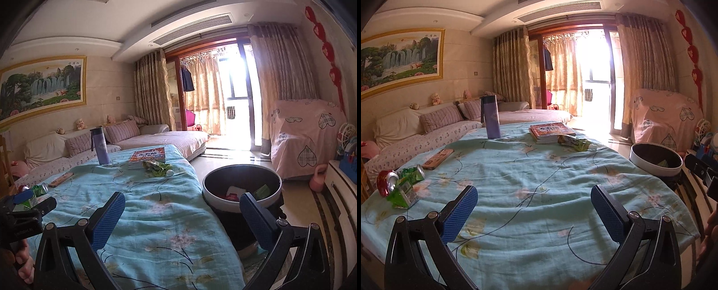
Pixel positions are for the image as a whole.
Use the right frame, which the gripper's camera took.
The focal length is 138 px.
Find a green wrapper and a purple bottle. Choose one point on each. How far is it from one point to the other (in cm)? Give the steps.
Green wrapper: at (573, 143), depth ≈ 46.5 cm
Purple bottle: at (492, 117), depth ≈ 55.5 cm
Gap across the image ≈ 32.9 cm
Depth gap = 55.5 − 46.5 = 9.0 cm
Total distance = √(gap across the image² + depth gap²) = √(32.9² + 9.0²) = 34.1 cm
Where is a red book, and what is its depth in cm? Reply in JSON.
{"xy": [550, 132], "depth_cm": 56.0}
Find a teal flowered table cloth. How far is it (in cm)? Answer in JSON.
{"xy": [539, 169], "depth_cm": 35.0}
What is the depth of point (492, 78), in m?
2.88
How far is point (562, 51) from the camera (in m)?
3.19
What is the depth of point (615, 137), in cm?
203.5
